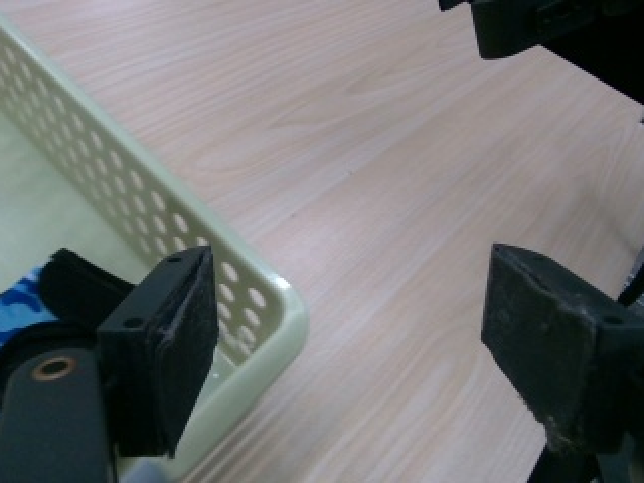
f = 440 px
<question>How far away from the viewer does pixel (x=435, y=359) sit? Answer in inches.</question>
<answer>9 inches</answer>
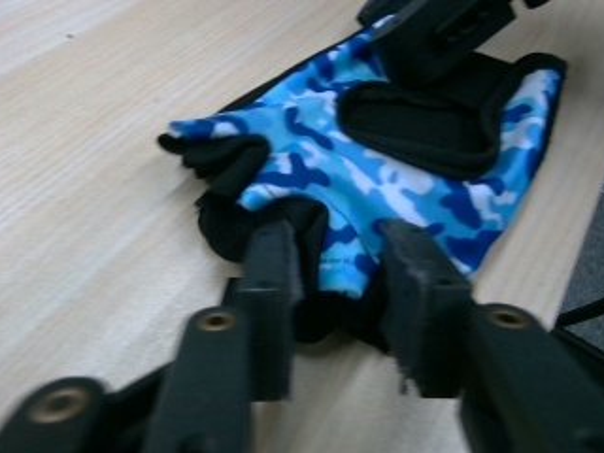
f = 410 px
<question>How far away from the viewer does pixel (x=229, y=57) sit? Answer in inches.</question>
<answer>6 inches</answer>
